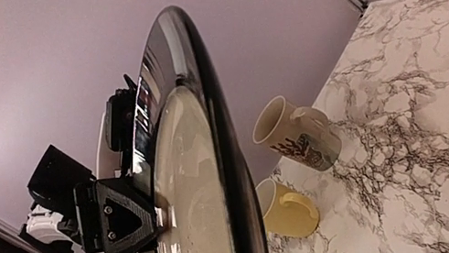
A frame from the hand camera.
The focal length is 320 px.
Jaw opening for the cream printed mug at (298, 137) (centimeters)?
9.5 centimeters.

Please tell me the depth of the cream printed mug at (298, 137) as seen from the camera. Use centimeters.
51.0 centimeters.

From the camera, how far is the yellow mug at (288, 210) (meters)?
0.459 meters.

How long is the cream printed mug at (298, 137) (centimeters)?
15.8 centimeters.

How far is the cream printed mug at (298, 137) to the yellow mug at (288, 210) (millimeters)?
121 millimeters.

